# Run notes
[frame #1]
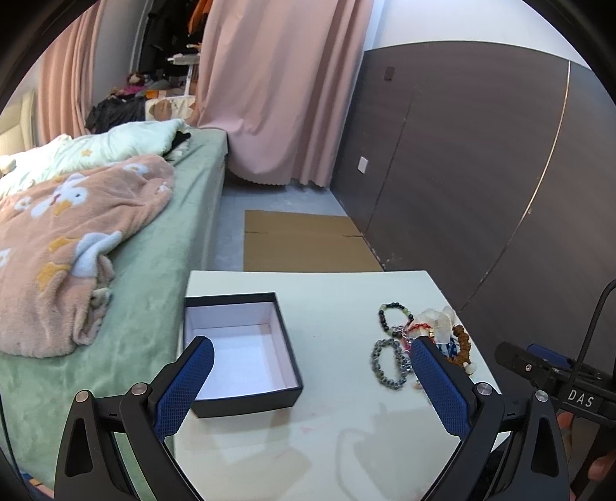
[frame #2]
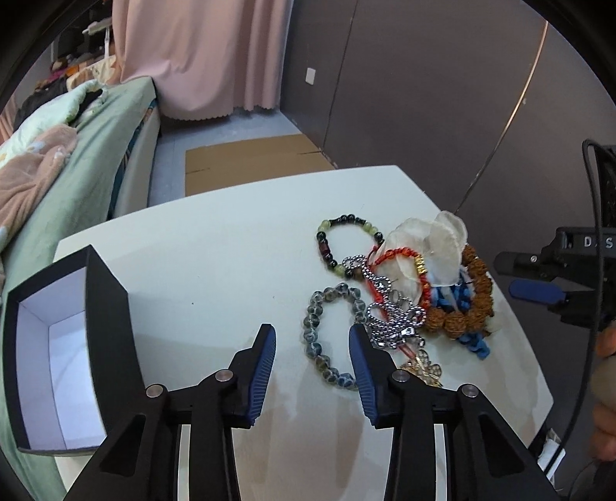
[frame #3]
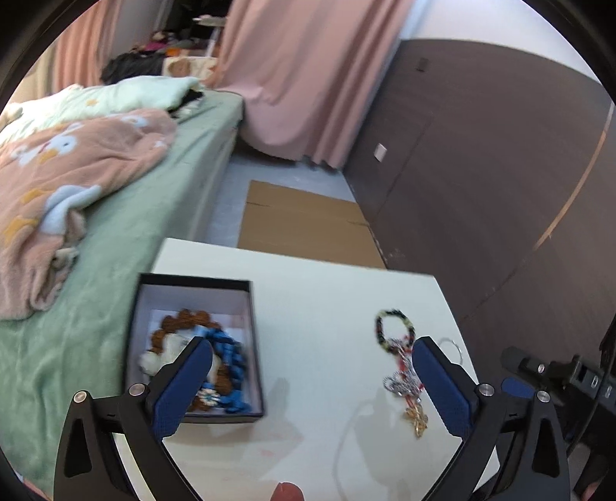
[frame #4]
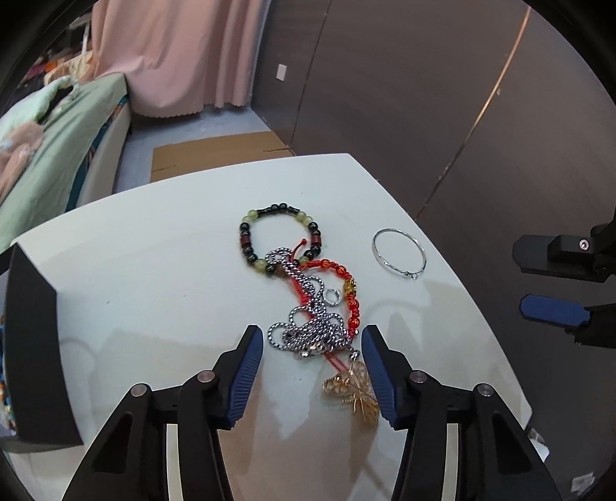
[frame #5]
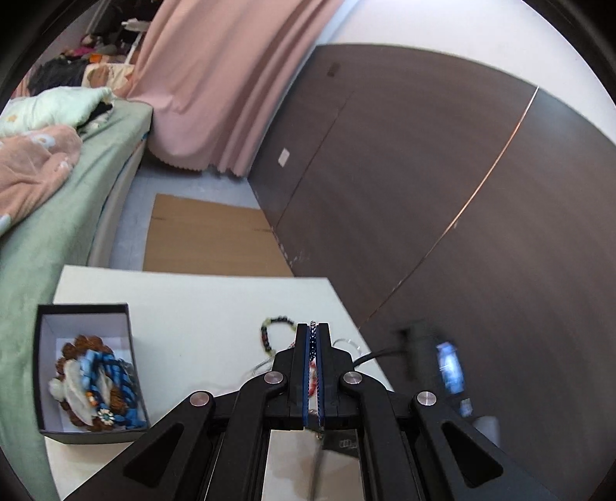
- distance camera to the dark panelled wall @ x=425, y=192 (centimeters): 64.6
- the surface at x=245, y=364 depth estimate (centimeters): 24.5
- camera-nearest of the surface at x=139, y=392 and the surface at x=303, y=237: surface at x=139, y=392
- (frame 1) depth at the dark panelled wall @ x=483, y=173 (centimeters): 60.3
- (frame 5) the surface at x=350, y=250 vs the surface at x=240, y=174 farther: surface at x=240, y=174
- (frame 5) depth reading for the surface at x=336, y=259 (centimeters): 92.4
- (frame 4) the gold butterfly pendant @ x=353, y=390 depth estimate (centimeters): 11.8
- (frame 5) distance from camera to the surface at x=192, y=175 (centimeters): 145.1
